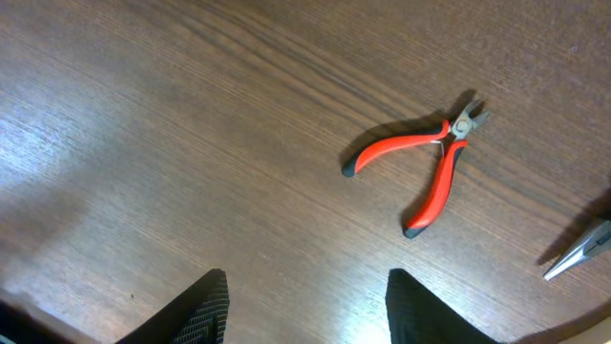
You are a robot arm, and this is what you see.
As for pixel (257, 32) and pixel (426, 322), the farther away is pixel (257, 32).
The camera is separated from pixel (457, 187) by 236 mm.
The camera sees pixel (364, 20) at a depth of 227 mm.
